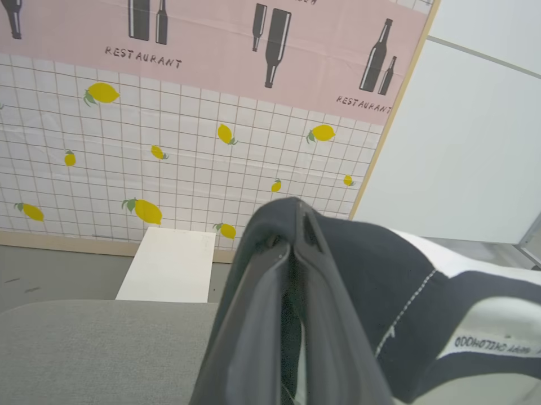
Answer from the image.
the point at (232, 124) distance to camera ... 0.746 m
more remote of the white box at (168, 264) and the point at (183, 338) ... The white box at (168, 264)
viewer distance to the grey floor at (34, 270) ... 0.831 m
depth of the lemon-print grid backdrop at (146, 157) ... 0.769 m
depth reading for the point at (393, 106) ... 0.773 m
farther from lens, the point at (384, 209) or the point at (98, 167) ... The point at (384, 209)
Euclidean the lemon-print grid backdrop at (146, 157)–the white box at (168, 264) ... 0.308 m
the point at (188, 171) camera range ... 0.804 m
